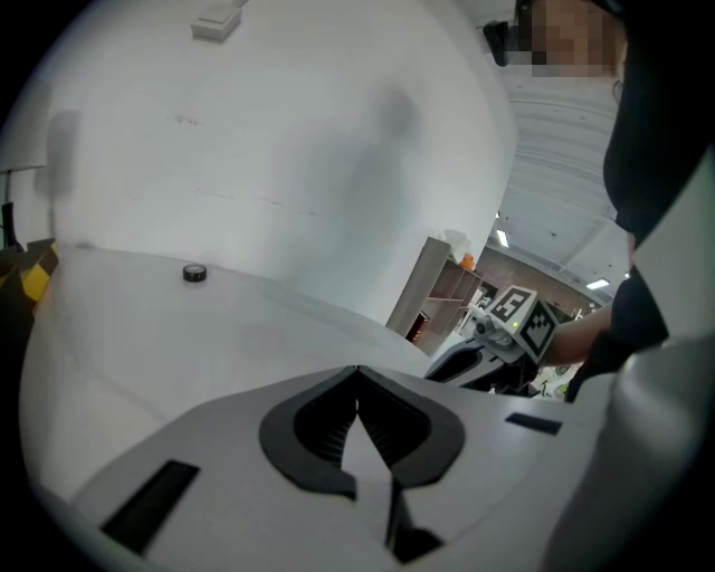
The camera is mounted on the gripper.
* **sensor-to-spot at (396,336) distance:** 37.7 cm
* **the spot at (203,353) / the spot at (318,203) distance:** 43.5 cm
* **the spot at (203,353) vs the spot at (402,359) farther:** The spot at (402,359)
